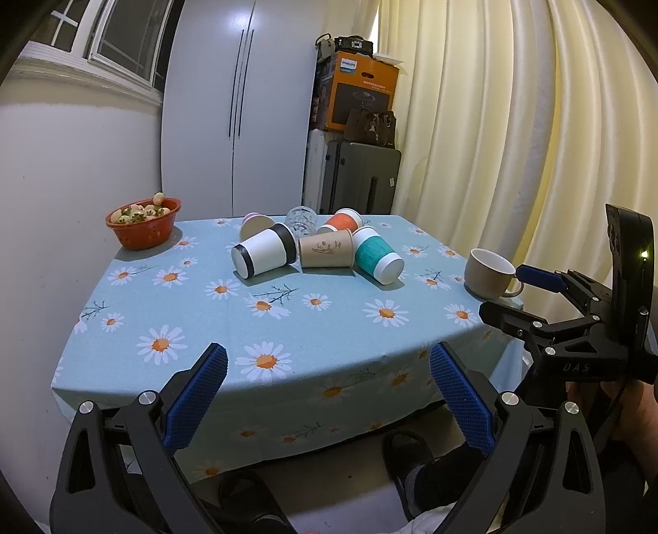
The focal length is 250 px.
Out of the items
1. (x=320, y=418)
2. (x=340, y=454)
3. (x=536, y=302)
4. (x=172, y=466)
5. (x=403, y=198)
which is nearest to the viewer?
(x=172, y=466)

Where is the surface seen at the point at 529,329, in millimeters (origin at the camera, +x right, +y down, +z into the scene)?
(128, 35, 123)

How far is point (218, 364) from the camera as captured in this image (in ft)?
0.334

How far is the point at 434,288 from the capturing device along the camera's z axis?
43.4 cm

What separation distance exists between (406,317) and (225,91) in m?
1.673

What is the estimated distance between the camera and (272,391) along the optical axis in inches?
9.49

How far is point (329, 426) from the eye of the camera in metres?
0.337

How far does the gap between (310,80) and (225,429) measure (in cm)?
185.9

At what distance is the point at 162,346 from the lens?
245 mm

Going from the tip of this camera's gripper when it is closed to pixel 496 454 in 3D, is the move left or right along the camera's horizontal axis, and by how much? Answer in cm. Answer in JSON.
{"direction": "right", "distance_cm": 4.4}

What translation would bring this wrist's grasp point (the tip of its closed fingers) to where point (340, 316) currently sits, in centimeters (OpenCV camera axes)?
(1.5, 2.2, 21.0)

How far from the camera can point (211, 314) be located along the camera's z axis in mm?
308

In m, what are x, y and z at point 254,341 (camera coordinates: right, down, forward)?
(-0.088, 0.078, 0.282)

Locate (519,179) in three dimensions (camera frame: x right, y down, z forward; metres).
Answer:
(0.706, -0.356, 0.703)

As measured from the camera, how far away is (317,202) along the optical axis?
1.650 m

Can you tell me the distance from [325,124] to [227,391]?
4.974 ft

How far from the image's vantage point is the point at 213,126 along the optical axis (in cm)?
129.9

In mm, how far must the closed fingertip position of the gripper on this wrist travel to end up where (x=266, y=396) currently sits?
161

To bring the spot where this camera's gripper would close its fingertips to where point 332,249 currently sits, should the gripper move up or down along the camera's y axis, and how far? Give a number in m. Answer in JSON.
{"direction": "up", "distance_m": 0.076}

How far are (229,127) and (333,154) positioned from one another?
0.707 metres

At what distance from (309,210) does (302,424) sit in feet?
1.315

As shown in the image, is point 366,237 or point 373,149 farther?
point 373,149

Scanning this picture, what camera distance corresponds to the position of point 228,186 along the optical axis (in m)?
1.552

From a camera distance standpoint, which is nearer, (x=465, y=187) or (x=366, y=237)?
(x=366, y=237)

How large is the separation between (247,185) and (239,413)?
1626 mm

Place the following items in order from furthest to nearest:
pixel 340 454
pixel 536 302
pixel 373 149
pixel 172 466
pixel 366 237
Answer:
pixel 373 149
pixel 536 302
pixel 340 454
pixel 366 237
pixel 172 466

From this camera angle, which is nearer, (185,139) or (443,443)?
(443,443)
